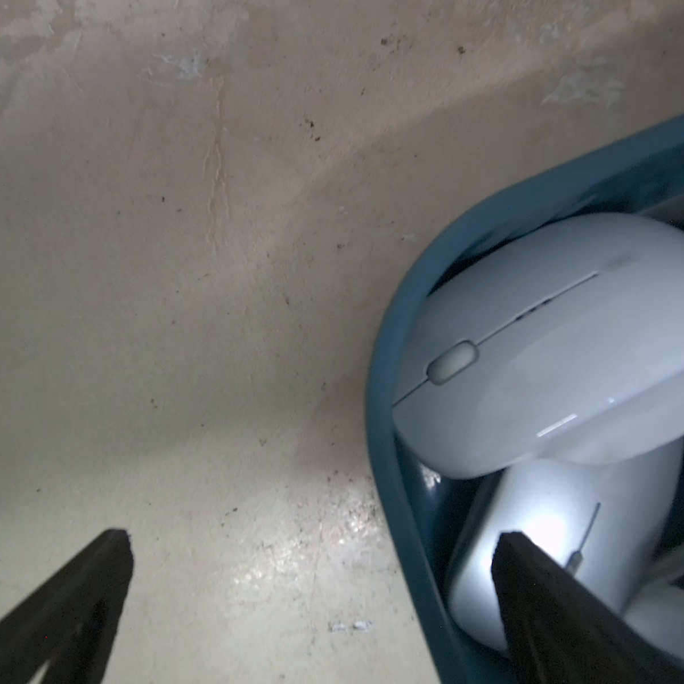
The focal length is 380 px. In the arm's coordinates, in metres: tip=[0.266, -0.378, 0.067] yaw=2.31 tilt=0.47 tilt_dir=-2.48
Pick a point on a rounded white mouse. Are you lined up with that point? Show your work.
Rounded white mouse: at (575, 355)
Going straight down, the gripper lands at: (312, 476)
Offset right in the image ≈ 0.067 m
Offset up in the image ≈ 0.045 m
Image right, in the arm's axes = (cos(yaw), sin(yaw)) = (cos(2.31), sin(2.31)) = (-0.674, 0.739)
Image up, in the arm's axes = (-sin(yaw), cos(yaw)) = (-0.739, -0.674)
Move = offset right * image right + offset up * image up = 0.067 * (-0.674, 0.739) + 0.045 * (-0.739, -0.674) = (-0.078, 0.019) m
Goal = tip + move = (0.266, -0.378) + (-0.078, 0.019) = (0.188, -0.359) m
Distance to move = sqrt((-0.078)^2 + 0.019^2) = 0.080 m
Lined up (within 0.02 m)? 0.080 >= 0.02, so no
